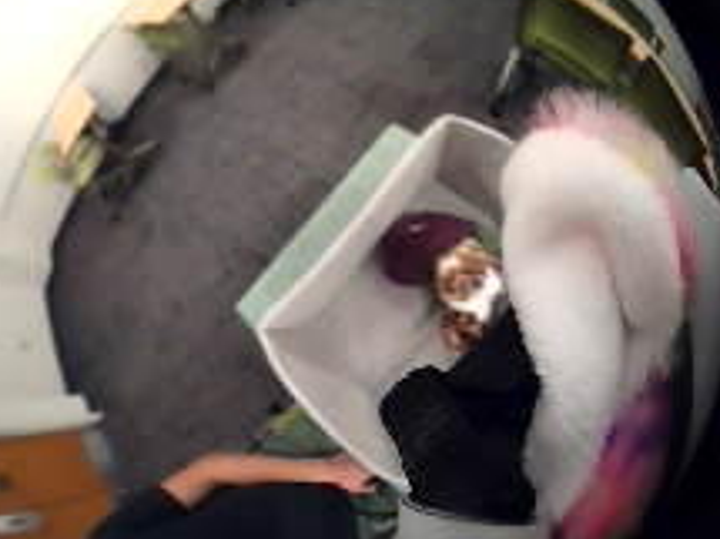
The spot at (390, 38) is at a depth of 1.5 m.
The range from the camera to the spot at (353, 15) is 1.6 m.
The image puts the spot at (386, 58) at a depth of 1.5 m.
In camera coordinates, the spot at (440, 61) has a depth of 1.4 m.
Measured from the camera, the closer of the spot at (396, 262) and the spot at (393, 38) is the spot at (396, 262).
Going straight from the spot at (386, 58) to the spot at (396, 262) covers 1.8 m.
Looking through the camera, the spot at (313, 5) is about 1.7 m away.
